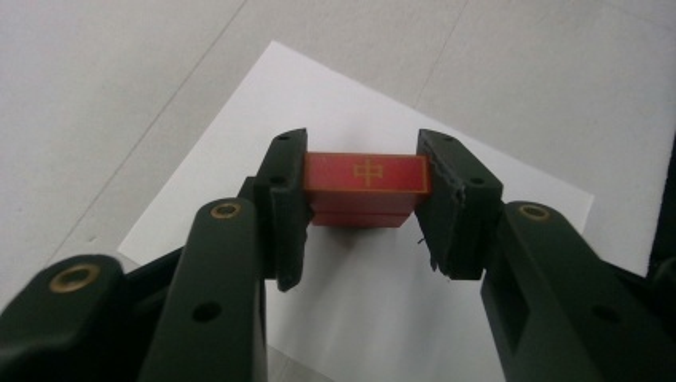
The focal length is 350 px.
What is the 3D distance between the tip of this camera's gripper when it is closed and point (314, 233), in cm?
3.3

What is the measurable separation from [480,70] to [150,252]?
0.155 metres

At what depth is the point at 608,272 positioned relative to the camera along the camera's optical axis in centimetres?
6.0

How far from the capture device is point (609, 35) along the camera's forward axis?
0.165 metres

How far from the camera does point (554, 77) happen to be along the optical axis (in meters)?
0.156

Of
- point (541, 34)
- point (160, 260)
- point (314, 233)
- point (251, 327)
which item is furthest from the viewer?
point (541, 34)

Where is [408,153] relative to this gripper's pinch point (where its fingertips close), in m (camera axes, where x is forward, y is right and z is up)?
(0.033, 0.024, 0.011)

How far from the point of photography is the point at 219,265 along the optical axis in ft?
0.202

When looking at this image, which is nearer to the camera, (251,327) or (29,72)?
(251,327)

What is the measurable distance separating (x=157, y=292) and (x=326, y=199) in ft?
0.161

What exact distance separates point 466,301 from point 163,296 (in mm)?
101

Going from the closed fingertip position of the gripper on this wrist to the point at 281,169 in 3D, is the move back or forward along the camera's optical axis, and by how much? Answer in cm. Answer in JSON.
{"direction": "back", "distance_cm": 2.1}

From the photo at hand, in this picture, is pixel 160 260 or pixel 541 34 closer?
pixel 160 260

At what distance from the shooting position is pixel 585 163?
14.4 cm

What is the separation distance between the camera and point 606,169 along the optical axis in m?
0.144

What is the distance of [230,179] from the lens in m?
0.135

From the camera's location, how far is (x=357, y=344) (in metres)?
0.119

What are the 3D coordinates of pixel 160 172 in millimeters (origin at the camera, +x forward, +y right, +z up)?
(134, -69, 7)

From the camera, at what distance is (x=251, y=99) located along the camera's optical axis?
145 mm

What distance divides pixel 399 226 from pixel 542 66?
10.3cm

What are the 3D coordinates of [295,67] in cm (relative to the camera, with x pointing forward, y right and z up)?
(15.0, -1.8, 5.4)

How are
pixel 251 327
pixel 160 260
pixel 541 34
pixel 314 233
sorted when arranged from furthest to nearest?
1. pixel 541 34
2. pixel 314 233
3. pixel 160 260
4. pixel 251 327

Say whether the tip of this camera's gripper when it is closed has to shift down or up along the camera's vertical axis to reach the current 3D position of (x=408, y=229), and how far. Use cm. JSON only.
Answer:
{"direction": "down", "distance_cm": 1.9}

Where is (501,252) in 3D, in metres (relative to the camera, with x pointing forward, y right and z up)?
(0.077, 0.036, -0.014)

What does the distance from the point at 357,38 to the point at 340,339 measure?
0.126 meters

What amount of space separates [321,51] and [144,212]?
0.099 metres

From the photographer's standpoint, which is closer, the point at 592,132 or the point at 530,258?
the point at 530,258
